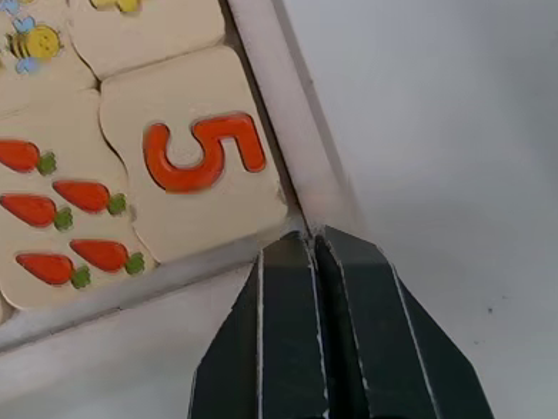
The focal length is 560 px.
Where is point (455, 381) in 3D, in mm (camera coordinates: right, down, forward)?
(21, 20, 66)

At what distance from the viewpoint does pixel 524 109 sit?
114mm

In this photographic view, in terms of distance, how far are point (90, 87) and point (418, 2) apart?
0.219 feet

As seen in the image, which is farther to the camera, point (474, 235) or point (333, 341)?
point (474, 235)

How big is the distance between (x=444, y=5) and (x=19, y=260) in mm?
96

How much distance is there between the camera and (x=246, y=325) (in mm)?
76

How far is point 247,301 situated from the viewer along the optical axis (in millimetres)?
83

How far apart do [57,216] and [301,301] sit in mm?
50

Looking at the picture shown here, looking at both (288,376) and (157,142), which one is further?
(157,142)

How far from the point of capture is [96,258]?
0.100 metres

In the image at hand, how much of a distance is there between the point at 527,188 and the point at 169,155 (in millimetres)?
71

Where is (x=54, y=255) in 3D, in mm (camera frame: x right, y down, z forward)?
(-41, 8, 100)

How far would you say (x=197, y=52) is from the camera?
0.104m

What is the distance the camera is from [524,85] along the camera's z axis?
114mm

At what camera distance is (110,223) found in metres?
0.101

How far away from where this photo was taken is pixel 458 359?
0.069 meters

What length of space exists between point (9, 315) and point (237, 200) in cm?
4.7

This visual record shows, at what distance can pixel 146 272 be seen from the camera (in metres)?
0.102

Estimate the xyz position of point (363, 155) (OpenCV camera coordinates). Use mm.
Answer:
(16, -11, 109)

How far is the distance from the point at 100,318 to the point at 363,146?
0.196ft

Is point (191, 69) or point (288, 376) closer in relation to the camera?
point (288, 376)
